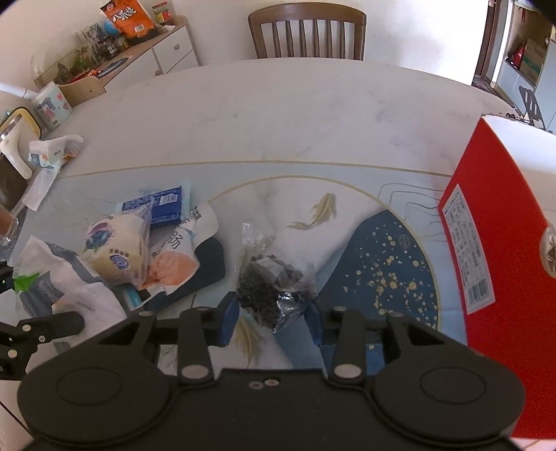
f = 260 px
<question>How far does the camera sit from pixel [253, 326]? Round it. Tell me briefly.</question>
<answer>Depth: 17 cm.</answer>
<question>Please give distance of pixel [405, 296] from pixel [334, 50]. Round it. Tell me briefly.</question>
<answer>roughly 98 cm</answer>
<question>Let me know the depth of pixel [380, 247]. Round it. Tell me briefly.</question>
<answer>Close to 19 cm.</answer>
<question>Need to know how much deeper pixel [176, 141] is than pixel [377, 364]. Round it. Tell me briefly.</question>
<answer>Depth difference is 15 cm.</answer>
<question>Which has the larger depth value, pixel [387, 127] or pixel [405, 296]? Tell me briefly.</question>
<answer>I'd go with pixel [387, 127].</answer>
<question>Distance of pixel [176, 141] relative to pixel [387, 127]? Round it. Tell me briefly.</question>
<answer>Close to 25 cm.</answer>
